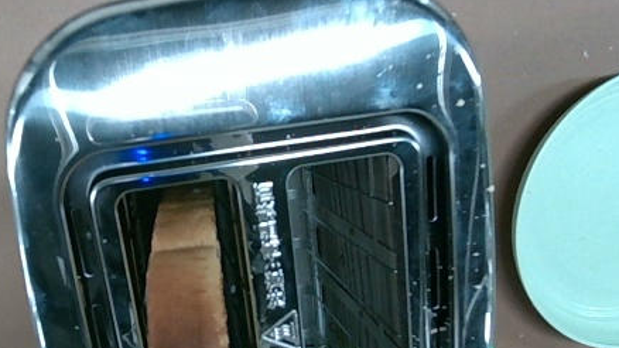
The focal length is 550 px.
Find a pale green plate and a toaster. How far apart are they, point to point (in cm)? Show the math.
Pale green plate: at (597, 228), depth ≈ 37.9 cm
Toaster: at (317, 98), depth ≈ 15.7 cm
Offset in the image plane ≈ 23.3 cm
Depth offset = 37.9 − 15.7 = 22.2 cm
Total distance = √(offset in the image plane² + depth offset²) = √(23.3² + 22.2²) = 32.2 cm
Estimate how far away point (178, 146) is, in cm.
15.5
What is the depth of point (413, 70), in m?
0.160
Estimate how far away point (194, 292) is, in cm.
13.1
